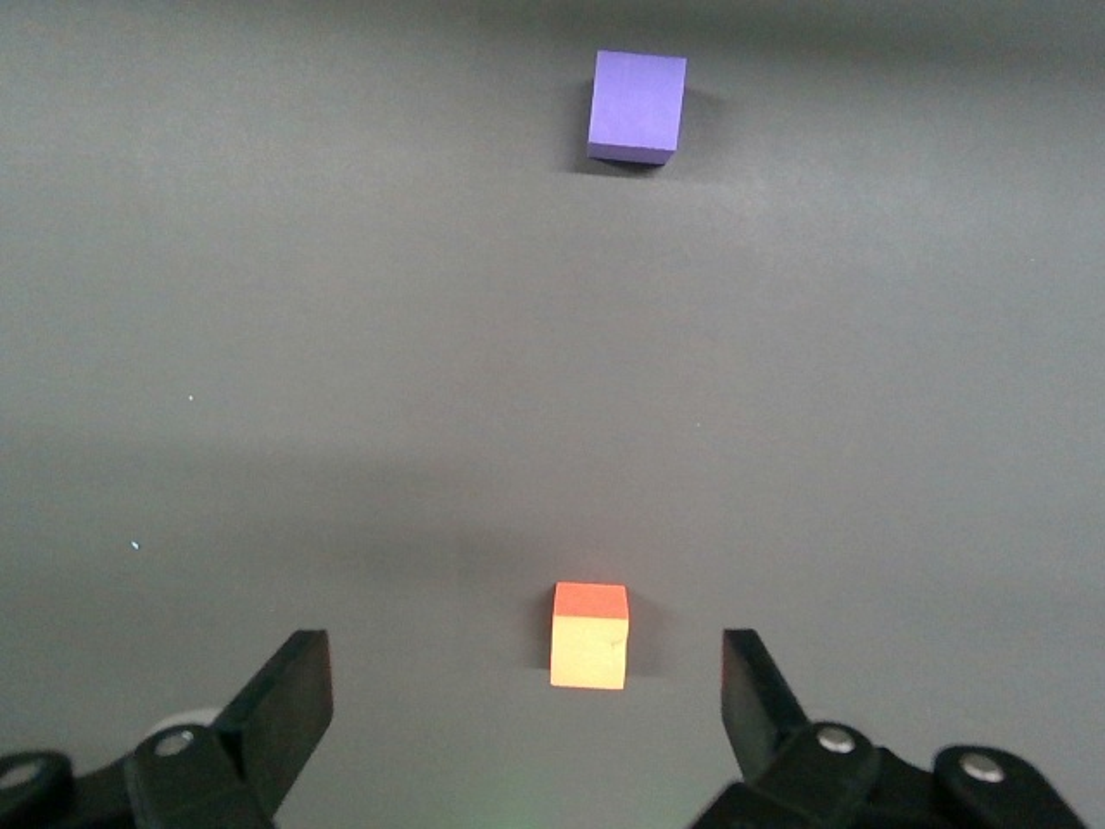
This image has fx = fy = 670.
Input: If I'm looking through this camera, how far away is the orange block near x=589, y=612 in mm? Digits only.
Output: 537
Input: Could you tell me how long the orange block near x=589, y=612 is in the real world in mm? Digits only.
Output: 82
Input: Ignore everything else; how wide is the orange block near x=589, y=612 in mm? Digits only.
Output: 58
